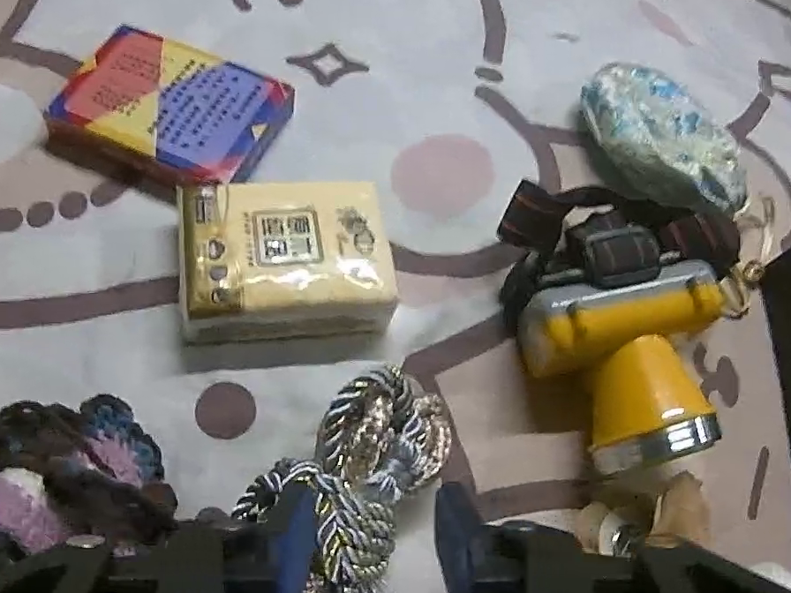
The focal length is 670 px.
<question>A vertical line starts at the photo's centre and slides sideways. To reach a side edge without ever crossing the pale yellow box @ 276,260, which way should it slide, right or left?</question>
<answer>right</answer>
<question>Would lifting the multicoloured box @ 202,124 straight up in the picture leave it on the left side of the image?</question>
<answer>yes</answer>
